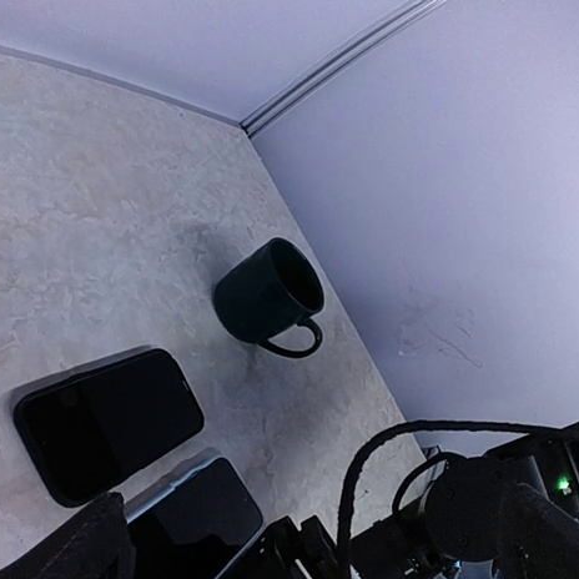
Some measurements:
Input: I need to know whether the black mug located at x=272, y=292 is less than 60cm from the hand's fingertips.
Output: yes
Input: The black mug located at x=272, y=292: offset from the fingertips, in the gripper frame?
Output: left 3.4cm, down 9.1cm, forward 31.8cm
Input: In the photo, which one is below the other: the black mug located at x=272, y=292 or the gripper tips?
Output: the gripper tips
